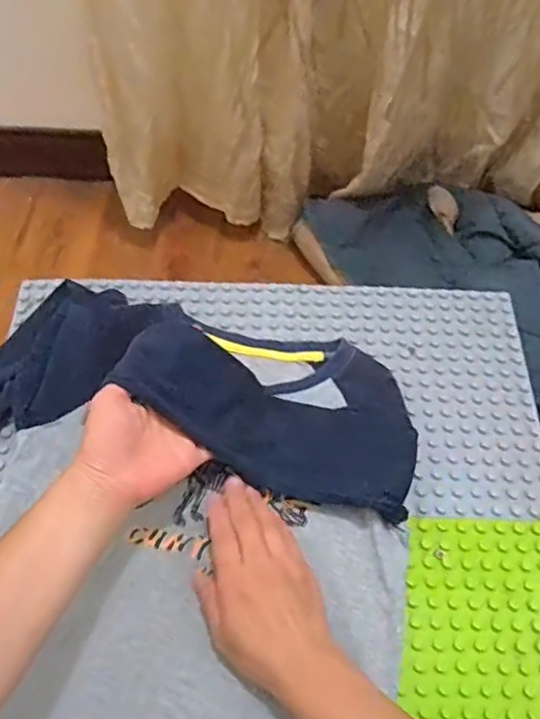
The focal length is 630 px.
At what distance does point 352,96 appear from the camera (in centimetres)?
100.9

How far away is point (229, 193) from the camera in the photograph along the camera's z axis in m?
1.038

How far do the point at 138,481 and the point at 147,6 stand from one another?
0.645 m

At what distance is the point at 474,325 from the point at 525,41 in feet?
1.644

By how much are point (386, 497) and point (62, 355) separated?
0.307 metres

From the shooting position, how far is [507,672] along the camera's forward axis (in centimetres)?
45.6

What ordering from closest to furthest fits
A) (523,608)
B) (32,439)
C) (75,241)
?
1. (523,608)
2. (32,439)
3. (75,241)

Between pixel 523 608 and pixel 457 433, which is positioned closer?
pixel 523 608

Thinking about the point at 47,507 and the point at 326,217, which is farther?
the point at 326,217

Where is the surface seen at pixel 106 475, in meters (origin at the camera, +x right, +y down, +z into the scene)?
(-0.114, 0.082, 0.433)

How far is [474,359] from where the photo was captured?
624mm

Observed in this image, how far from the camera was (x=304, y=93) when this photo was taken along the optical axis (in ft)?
3.090

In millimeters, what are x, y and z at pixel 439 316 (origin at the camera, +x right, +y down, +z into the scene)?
(171, -42, 650)

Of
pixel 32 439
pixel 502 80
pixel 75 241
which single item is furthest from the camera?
pixel 75 241

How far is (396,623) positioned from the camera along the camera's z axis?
45.9cm

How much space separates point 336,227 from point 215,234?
217 millimetres

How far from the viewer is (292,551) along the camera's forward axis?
457 millimetres

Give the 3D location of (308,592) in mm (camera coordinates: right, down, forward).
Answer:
(28, 168, 439)

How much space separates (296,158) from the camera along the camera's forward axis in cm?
100.7

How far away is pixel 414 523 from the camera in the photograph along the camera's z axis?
51.9cm

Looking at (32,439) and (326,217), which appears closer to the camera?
(32,439)

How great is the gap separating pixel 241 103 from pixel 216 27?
0.326ft

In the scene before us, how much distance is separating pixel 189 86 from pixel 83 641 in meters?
0.767
